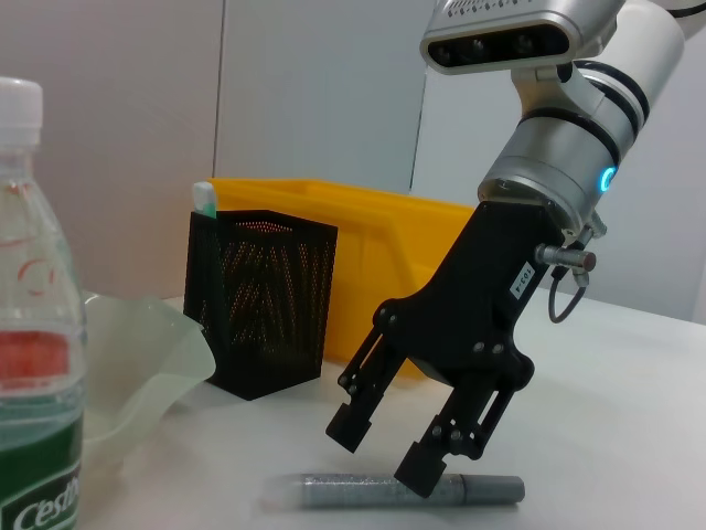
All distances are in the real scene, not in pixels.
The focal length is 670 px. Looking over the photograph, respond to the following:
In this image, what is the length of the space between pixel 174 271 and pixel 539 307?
408mm

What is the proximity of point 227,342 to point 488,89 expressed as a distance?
0.647 meters

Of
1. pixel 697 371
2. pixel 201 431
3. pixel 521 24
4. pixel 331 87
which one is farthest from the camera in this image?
pixel 331 87

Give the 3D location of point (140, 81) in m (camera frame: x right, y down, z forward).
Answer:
(-0.170, -0.156, 0.563)

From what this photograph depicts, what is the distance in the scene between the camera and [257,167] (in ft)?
2.308

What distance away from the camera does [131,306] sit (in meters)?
0.420

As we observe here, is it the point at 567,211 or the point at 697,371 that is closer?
the point at 567,211

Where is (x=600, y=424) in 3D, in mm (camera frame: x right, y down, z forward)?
(174, 107, 462)

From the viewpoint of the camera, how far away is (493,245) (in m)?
0.318

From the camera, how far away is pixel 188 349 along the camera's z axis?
369mm

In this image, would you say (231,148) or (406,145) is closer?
(231,148)

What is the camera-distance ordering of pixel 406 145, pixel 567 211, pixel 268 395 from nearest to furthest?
1. pixel 567 211
2. pixel 268 395
3. pixel 406 145

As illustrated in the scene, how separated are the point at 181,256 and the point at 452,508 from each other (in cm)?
39.3

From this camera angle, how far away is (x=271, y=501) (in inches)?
12.64

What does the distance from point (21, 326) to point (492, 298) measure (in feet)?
0.645

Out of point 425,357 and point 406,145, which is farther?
point 406,145

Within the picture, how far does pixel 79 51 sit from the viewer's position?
51.3cm

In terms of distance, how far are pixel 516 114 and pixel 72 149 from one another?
615 millimetres

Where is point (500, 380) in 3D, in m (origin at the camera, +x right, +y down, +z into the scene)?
(0.071, 0.051, 0.307)

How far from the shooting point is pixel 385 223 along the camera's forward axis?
467mm

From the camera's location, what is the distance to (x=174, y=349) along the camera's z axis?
385 mm

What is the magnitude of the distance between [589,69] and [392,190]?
61.1 cm

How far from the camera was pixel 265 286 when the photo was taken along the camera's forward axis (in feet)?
1.368
